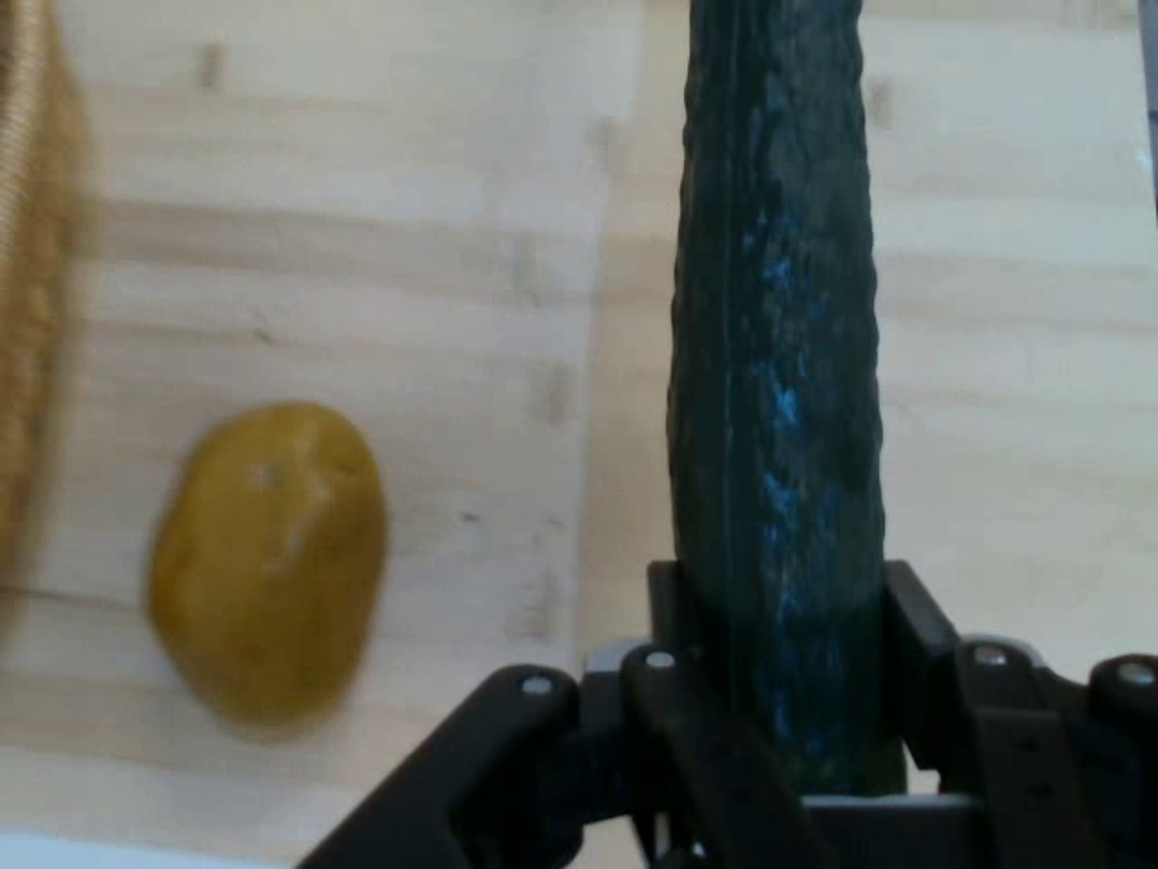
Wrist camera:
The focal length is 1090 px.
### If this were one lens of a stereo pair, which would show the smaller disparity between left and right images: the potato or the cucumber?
the potato

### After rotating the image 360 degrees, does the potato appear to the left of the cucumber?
yes

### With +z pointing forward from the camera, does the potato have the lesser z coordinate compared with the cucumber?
no

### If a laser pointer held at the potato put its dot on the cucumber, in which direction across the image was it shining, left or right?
right

